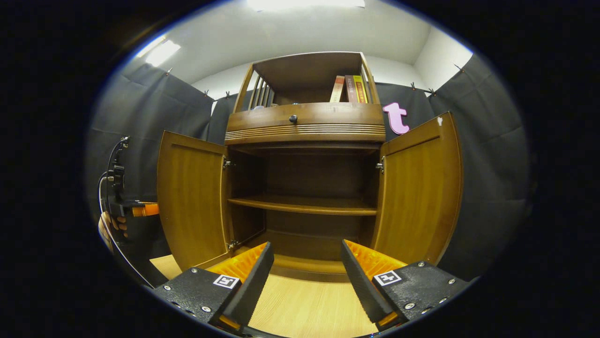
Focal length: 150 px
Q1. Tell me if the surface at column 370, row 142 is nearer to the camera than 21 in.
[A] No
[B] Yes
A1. [B]

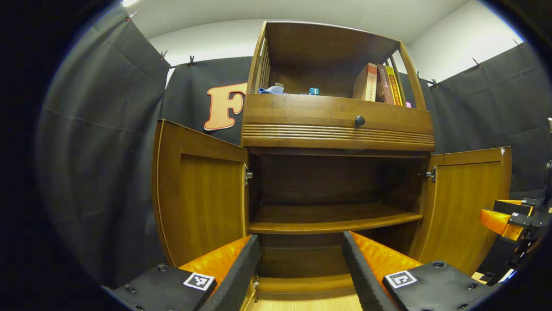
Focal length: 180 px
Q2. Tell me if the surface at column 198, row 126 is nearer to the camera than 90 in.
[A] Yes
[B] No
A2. [A]

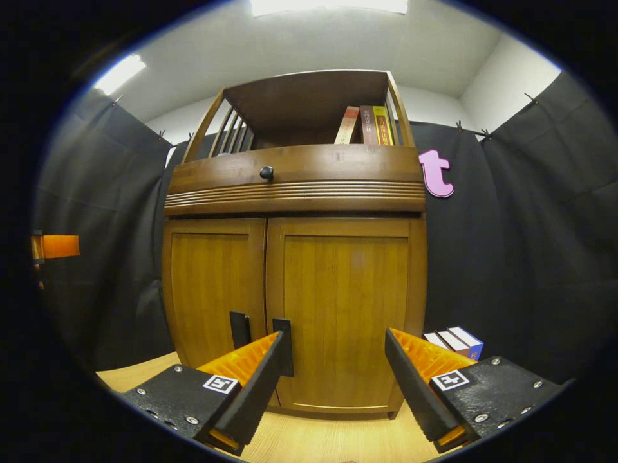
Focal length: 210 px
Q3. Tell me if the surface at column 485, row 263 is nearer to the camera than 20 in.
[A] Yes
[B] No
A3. [B]

